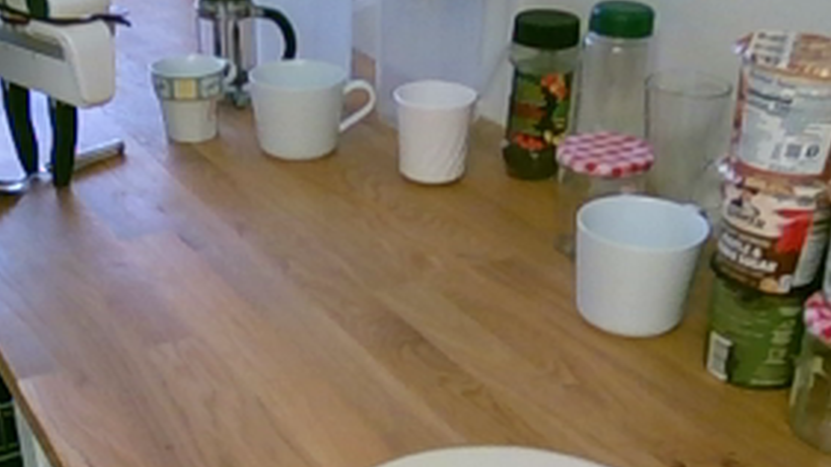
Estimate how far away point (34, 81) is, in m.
1.082
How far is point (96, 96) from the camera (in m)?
1.040
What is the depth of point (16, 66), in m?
1.094
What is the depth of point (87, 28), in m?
1.021
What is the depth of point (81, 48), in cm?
101.5
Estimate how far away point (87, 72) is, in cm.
102.5
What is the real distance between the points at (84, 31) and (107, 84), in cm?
5.1
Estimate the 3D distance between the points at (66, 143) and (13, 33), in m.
0.112
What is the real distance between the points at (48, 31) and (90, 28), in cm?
3.7
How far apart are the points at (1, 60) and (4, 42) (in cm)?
2.1
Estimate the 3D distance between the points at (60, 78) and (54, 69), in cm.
1.1
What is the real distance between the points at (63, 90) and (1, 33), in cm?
10.5
